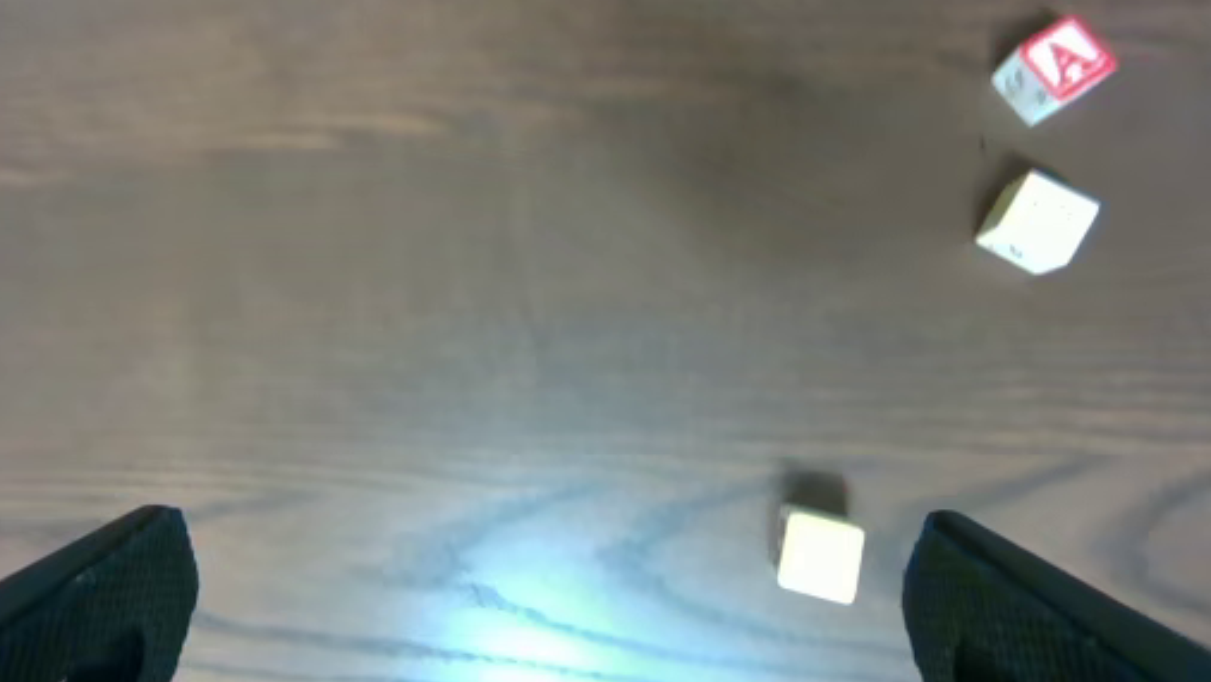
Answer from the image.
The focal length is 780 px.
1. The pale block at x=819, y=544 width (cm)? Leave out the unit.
3.1
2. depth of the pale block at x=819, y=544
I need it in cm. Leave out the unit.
31.9
